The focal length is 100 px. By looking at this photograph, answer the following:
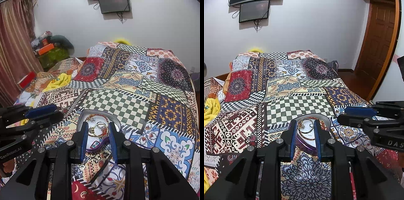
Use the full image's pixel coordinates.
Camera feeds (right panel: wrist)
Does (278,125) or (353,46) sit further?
(353,46)

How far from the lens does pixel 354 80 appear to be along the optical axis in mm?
1826

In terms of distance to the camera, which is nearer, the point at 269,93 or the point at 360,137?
the point at 360,137

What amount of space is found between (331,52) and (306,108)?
66.36 inches

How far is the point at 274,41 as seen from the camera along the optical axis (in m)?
1.153

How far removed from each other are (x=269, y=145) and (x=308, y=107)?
23.2 centimetres

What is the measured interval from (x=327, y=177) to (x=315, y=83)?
401 millimetres

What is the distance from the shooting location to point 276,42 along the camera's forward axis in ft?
3.854

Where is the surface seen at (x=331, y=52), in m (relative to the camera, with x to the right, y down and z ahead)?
(0.507, -0.892, 1.612)

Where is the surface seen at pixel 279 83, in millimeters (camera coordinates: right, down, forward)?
(-131, -88, 500)

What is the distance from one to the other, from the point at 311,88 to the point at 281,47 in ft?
3.966

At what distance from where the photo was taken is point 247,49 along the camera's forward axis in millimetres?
1064

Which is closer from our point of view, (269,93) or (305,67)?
(269,93)

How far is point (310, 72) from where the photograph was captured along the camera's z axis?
2.154ft

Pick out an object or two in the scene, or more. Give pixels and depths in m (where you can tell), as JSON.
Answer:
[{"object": "wall-mounted screen", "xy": [253, 11]}, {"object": "brown wooden door", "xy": [379, 44], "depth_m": 1.148}, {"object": "silver hoop", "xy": [305, 126]}]

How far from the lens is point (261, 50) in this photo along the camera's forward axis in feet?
3.824

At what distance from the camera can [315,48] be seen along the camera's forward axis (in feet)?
4.802

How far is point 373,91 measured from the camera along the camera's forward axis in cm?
105.3
